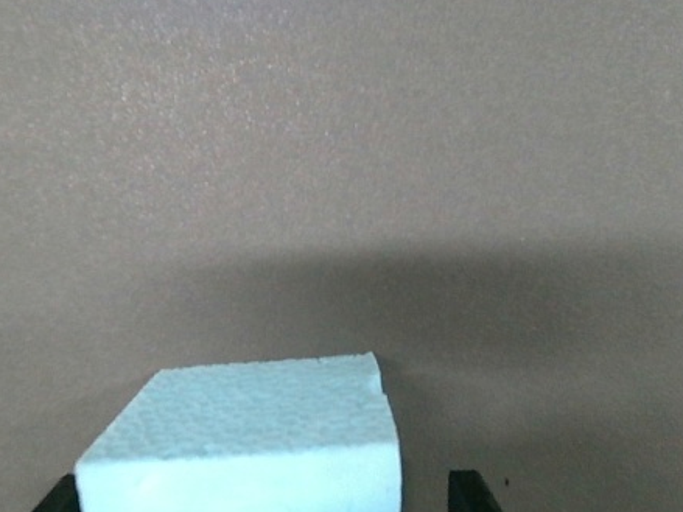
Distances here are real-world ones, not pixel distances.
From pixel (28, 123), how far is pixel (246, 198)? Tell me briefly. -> Straight line: 5.7cm.
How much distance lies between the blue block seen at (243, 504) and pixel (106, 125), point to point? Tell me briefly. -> approx 9.7cm
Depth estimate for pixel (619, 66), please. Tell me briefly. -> Roughly 15.0cm from the viewpoint.
